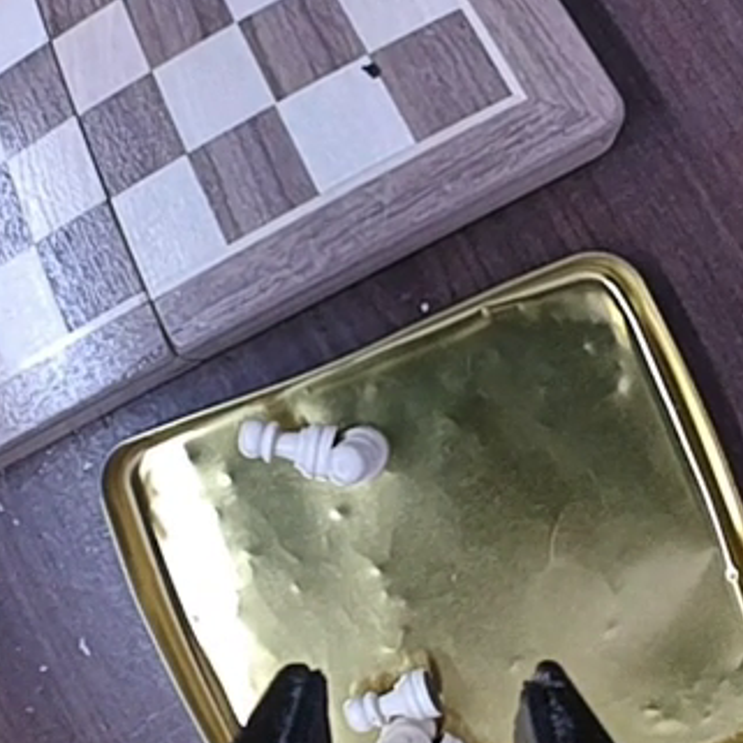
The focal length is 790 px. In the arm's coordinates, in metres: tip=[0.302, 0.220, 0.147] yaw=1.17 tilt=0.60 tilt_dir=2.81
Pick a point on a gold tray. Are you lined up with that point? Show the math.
Gold tray: at (552, 515)
Going straight down, the gripper lands at: (443, 542)
Offset right in the picture: about 0.033 m
Offset up in the picture: about 0.007 m
Picture right, in the arm's axes = (cos(yaw), sin(yaw)) = (cos(1.17), sin(1.17)) = (0.390, 0.921)
Picture up, in the arm's axes = (-sin(yaw), cos(yaw)) = (-0.921, 0.390)
Move = offset right * picture right + offset up * picture up = 0.033 * (0.390, 0.921) + 0.007 * (-0.921, 0.390) = (0.006, 0.033) m
Goal = tip + move = (0.302, 0.220) + (0.006, 0.033) = (0.308, 0.253) m
Distance to move = sqrt(0.006^2 + 0.033^2) = 0.034 m
Lined up (within 0.02 m)? 0.034 >= 0.02, so no
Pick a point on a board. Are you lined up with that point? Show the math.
Board: at (244, 49)
Going straight down, the gripper lands at: (443, 542)
Offset right in the picture: about -0.053 m
Offset up in the picture: about 0.144 m
Picture right, in the arm's axes = (cos(yaw), sin(yaw)) = (cos(1.17), sin(1.17)) = (0.390, 0.921)
Picture up, in the arm's axes = (-sin(yaw), cos(yaw)) = (-0.921, 0.390)
Move = offset right * picture right + offset up * picture up = -0.053 * (0.390, 0.921) + 0.144 * (-0.921, 0.390) = (-0.153, 0.007) m
Goal = tip + move = (0.302, 0.220) + (-0.153, 0.007) = (0.149, 0.227) m
Distance to move = sqrt((-0.153)^2 + 0.007^2) = 0.153 m
Lined up (within 0.02 m)? 0.153 >= 0.02, so no
